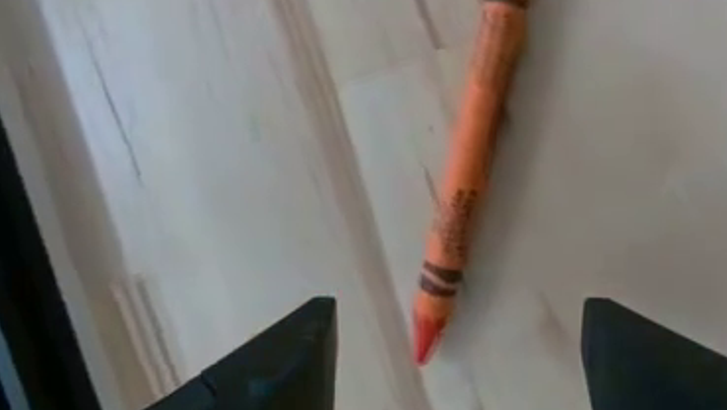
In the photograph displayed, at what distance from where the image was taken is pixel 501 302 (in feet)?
0.428

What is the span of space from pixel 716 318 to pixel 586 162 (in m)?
0.039

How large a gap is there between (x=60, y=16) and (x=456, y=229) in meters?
0.109

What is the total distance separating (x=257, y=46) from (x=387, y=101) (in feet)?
0.105

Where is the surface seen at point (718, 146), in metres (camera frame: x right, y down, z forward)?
(0.065, -0.011, 0.112)

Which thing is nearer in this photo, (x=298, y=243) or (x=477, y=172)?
(x=477, y=172)

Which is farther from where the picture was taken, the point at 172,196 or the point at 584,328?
the point at 172,196

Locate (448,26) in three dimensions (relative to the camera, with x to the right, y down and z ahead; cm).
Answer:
(1.7, -3.5, 12.6)

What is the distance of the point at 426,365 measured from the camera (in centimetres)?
13.8

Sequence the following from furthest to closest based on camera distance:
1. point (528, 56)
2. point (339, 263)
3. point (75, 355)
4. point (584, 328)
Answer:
point (75, 355)
point (339, 263)
point (528, 56)
point (584, 328)

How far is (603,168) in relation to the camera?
119 millimetres

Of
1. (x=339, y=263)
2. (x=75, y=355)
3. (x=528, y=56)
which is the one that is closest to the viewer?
(x=528, y=56)

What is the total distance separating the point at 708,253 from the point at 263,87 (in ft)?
0.319

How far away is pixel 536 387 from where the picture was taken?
0.131m

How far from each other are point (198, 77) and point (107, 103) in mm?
26

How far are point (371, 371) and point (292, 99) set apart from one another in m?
0.063

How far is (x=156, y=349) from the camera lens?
0.537 ft

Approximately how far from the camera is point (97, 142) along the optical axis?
16.0 centimetres

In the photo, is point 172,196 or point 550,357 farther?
point 172,196

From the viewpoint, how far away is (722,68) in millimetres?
110

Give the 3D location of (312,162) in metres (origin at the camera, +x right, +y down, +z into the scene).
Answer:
(-0.011, -0.009, 0.141)

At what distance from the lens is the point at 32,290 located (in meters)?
0.171

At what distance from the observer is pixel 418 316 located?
0.131 metres
